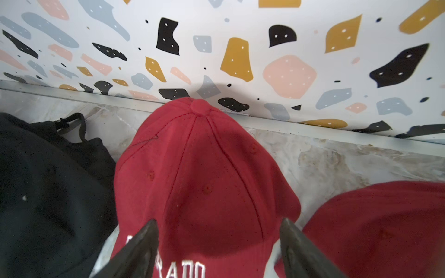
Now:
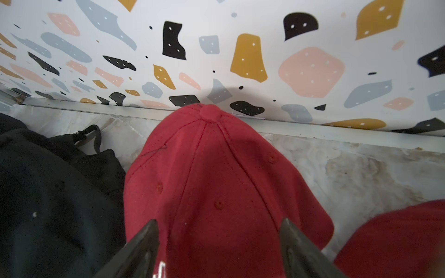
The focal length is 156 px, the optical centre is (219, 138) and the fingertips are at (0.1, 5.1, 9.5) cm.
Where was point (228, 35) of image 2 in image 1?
[220, 37]
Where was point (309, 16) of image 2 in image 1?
[289, 29]
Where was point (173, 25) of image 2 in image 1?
[169, 22]
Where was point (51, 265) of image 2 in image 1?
[40, 247]
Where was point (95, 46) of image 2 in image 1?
[85, 33]
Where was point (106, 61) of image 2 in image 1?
[94, 49]
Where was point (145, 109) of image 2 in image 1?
[132, 99]
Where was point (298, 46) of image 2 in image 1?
[280, 53]
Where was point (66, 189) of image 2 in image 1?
[57, 174]
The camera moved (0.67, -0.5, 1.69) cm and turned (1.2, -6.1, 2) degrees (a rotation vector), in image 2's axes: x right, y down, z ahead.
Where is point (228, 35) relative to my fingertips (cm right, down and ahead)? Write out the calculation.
Same point in image 1: (220, 37)
Lens distortion: small
With the camera's turn undone = (220, 37) rotated by (-1.2, 6.1, -2) degrees = (233, 41)
Shift in y = 41 - 35 = 6 px, too small to triangulate
Estimated depth ≈ 14.1 cm
Right of the camera ≈ 0.8 cm
Down from the camera ≈ -8.7 cm
From the fingertips = (right, down, depth) - fingertips = (0.8, -8.7, 14.1) - (0.1, 5.1, 9.5) = (0.7, -13.8, 4.6) cm
If I closed now, would that point be between the fingertips? no
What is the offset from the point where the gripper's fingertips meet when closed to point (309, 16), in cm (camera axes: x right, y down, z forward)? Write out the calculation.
Same point in image 1: (289, 29)
Lens distortion: small
With the camera's turn undone = (289, 29) rotated by (-1.2, 6.1, -2) degrees = (305, 25)
Shift in y = 25 - 16 = 9 px, too small to triangulate
Estimated depth ≈ 11.3 cm
Right of the camera ≈ 6.6 cm
Down from the camera ≈ -8.3 cm
From the fingertips = (right, down, depth) - fingertips = (6.6, -8.3, 11.3) - (0.1, 5.1, 9.5) = (6.5, -13.4, 1.8) cm
If I closed now, would that point be between the fingertips? no
